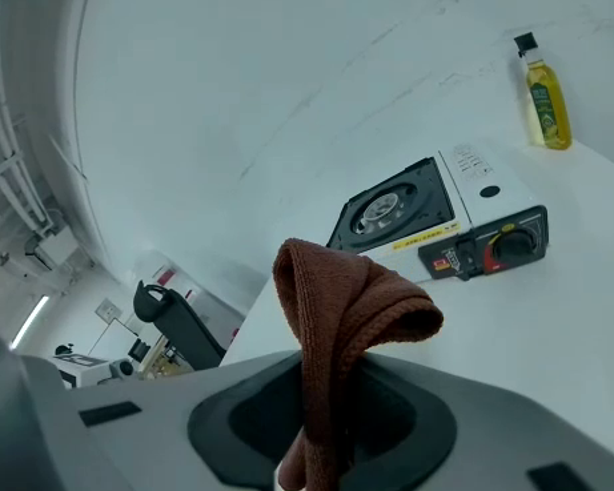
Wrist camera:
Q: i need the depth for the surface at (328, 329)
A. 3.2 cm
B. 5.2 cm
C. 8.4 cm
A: C.
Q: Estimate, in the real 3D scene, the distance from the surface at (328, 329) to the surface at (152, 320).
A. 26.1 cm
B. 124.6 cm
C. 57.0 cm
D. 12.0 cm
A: B.
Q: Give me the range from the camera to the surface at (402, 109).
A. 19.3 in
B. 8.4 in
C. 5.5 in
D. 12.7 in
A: D.
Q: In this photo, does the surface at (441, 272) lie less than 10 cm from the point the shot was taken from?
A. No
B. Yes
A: A.
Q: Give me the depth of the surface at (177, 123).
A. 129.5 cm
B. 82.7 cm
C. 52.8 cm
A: C.
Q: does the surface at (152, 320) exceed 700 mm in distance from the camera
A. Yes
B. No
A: A.
